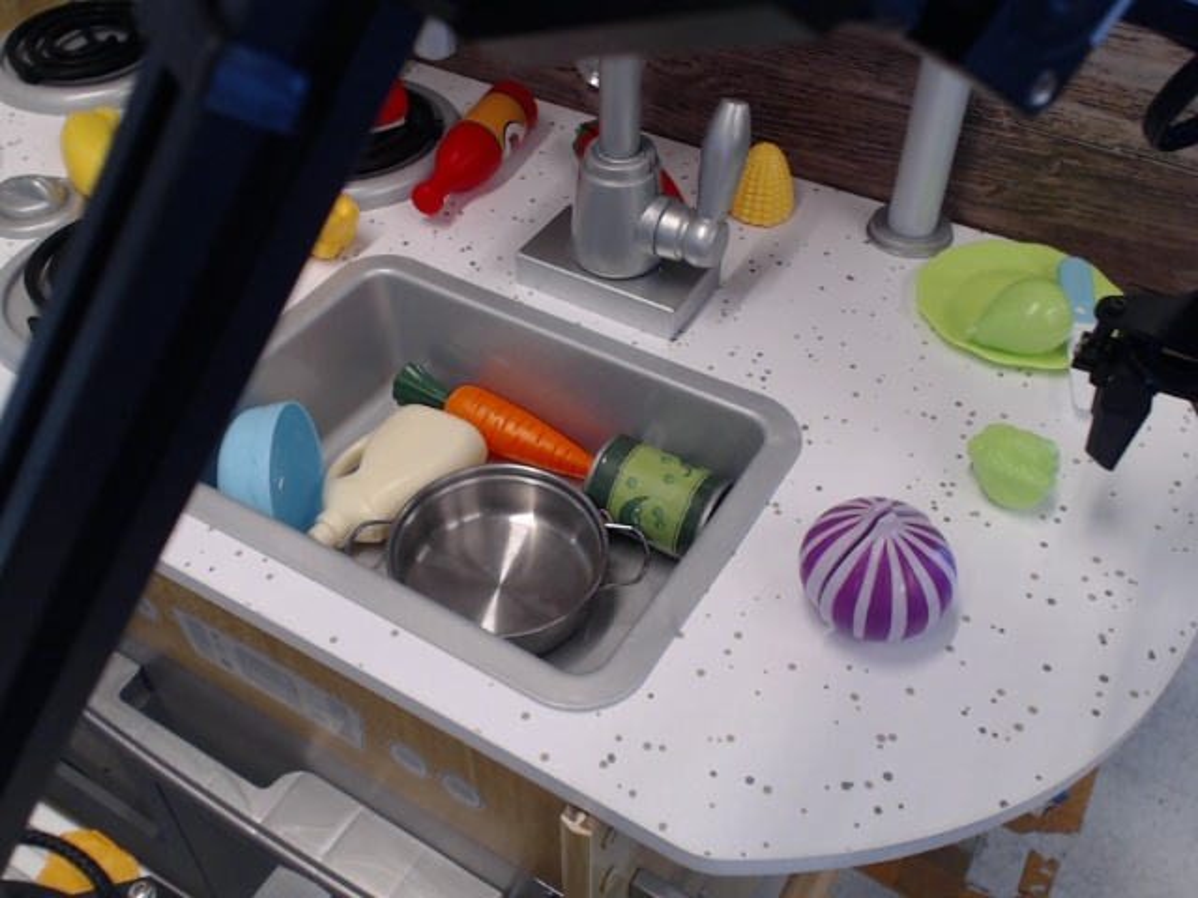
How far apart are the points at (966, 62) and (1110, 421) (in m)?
0.31
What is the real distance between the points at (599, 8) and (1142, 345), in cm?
34.1
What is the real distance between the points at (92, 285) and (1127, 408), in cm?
36.3
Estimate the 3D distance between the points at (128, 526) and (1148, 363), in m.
0.35
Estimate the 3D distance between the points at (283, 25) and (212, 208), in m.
0.02
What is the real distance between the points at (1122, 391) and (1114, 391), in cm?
0.2
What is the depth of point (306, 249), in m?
0.13
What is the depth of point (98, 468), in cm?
13.3
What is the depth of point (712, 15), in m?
0.10
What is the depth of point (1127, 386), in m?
0.39
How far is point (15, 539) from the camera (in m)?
0.13
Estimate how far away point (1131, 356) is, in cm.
39.0
